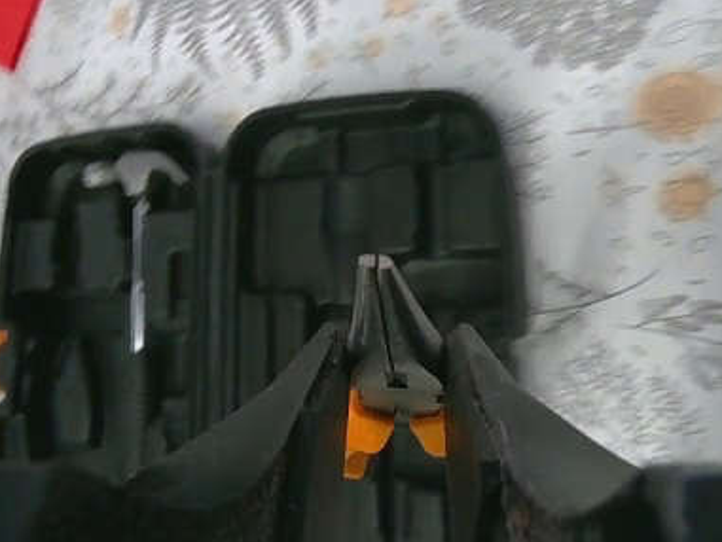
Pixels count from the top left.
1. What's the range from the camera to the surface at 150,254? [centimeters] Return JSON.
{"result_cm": 38.5}
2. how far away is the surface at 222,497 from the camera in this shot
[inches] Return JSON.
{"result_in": 2.6}
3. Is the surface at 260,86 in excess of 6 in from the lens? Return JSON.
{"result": true}
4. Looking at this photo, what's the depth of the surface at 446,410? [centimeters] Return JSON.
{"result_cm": 15.0}
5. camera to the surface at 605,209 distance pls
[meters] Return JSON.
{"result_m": 0.309}
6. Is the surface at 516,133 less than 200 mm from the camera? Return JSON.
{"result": false}
